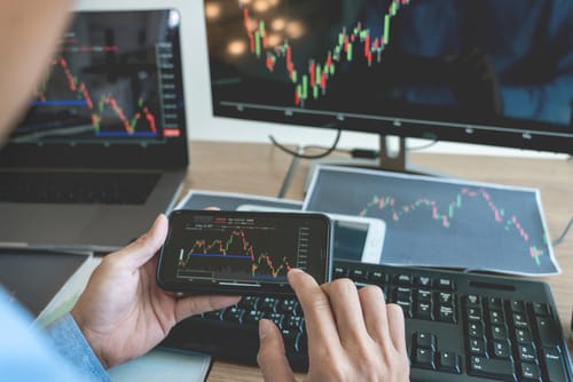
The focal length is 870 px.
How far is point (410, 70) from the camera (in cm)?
95.5
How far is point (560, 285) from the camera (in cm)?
89.0
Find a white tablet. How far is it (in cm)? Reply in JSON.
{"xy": [348, 236], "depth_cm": 94.6}
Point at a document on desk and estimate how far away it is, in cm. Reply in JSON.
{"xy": [442, 219], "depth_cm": 98.1}
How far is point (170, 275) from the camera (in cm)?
83.2
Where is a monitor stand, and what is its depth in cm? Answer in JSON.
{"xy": [378, 162], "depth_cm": 112.2}
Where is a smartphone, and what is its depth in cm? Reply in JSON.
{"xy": [242, 251], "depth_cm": 83.6}
